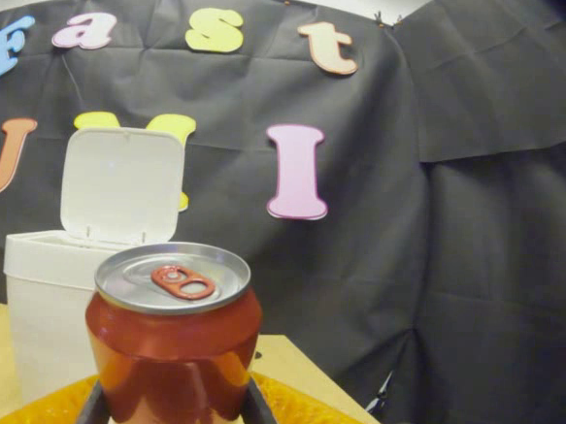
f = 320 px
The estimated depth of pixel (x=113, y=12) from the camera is 31.6 inches.
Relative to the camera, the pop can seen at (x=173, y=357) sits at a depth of 3.0 inches.
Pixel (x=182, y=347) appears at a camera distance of 3.0 inches.
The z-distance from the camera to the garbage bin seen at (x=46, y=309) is 9.1 inches.
